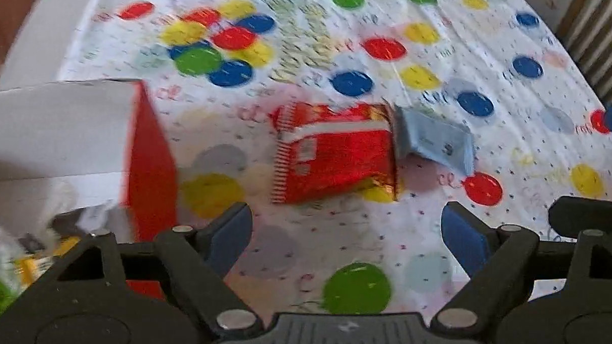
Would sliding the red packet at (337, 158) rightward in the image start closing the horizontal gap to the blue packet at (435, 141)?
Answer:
Yes
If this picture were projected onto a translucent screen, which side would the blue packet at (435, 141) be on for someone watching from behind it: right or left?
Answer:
Left
